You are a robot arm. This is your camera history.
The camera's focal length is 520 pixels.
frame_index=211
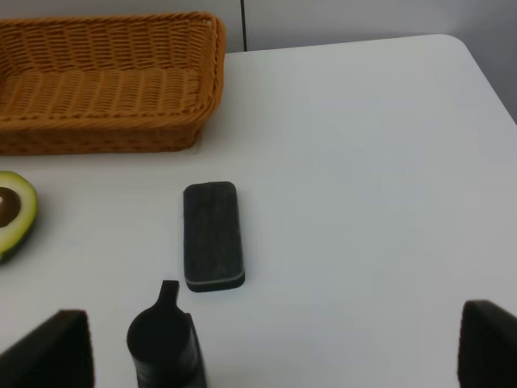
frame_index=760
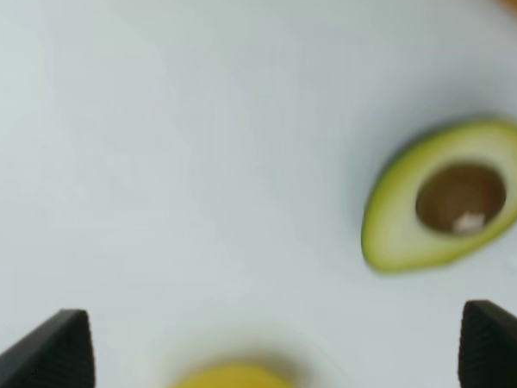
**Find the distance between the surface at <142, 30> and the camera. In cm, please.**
25

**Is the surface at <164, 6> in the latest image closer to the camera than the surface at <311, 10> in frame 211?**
Yes.

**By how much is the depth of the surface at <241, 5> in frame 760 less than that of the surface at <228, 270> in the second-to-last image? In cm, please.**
17

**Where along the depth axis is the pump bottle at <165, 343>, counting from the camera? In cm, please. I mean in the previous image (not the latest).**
25

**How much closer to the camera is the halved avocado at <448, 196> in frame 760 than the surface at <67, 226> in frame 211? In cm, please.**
25

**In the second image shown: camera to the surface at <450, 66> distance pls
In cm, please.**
25

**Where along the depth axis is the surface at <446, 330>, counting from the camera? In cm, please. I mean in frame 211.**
39

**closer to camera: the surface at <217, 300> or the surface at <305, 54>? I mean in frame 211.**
surface at <217, 300>

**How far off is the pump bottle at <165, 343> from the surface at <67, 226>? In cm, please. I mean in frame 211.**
27

